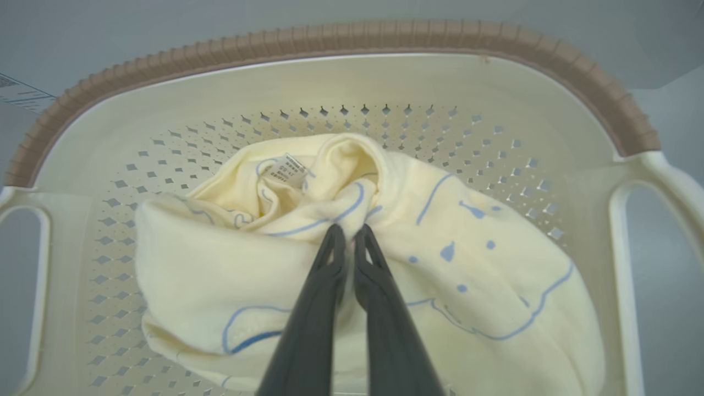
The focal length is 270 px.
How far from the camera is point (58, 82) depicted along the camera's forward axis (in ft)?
0.830

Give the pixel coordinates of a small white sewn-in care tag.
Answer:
[289,170]

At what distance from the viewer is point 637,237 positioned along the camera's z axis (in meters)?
0.233

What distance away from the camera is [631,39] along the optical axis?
0.263 meters

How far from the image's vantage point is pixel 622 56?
0.854 feet

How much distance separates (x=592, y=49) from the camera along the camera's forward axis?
26.3 centimetres

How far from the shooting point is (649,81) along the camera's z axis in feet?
0.833
